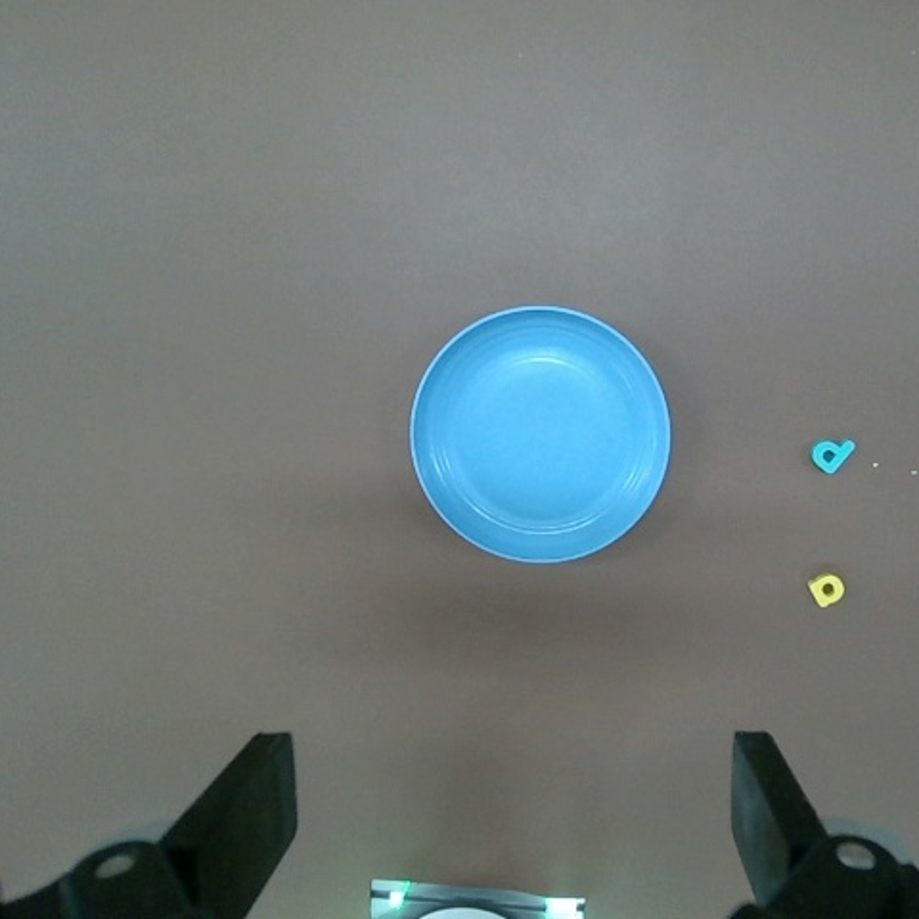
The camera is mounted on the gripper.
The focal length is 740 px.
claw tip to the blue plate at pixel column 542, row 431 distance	427 millimetres.
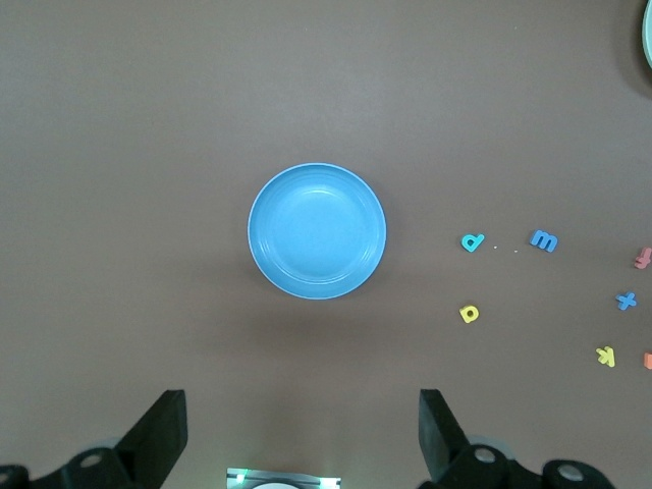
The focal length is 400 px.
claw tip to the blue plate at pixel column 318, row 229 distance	427 millimetres.
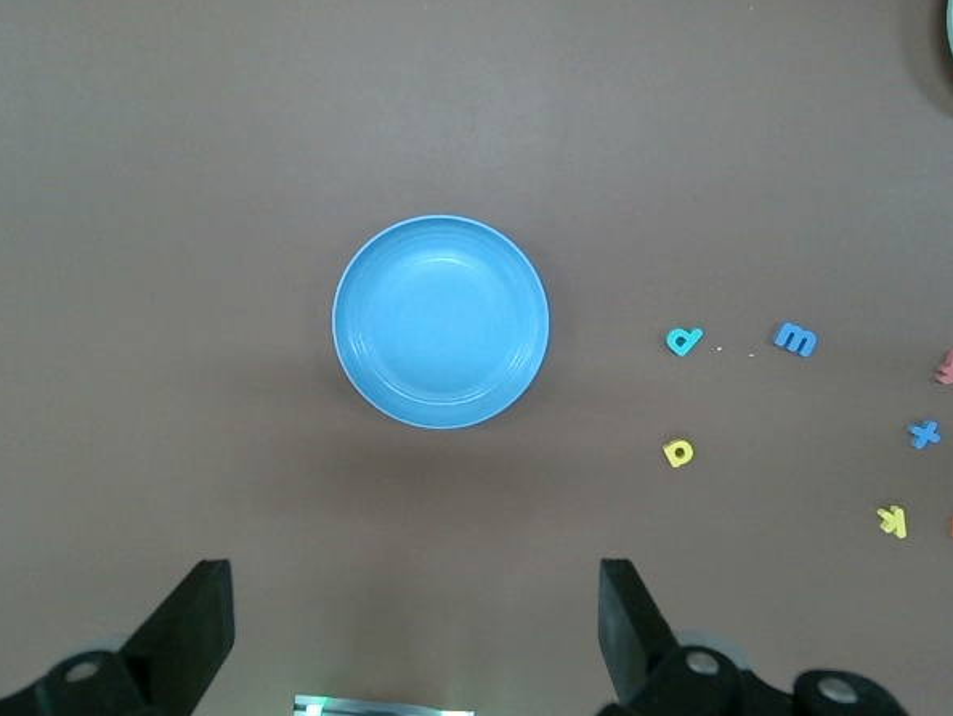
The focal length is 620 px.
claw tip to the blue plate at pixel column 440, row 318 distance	428 millimetres.
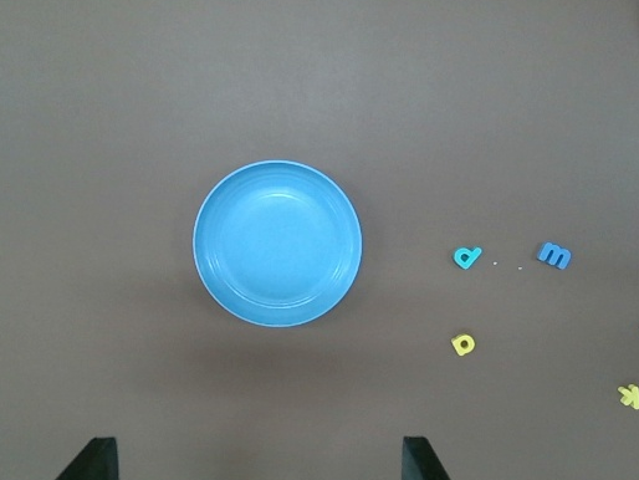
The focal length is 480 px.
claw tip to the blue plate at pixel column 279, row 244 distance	427 millimetres.
